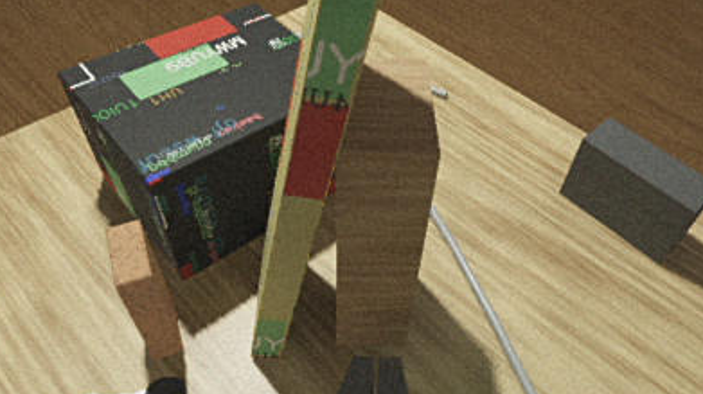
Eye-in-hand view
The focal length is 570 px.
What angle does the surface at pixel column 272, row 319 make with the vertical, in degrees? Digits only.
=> 0
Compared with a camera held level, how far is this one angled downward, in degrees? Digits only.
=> 49
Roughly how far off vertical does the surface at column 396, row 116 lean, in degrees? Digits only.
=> 90
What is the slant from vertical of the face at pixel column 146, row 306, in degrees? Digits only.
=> 0
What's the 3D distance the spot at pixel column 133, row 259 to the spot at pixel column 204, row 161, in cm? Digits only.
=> 6
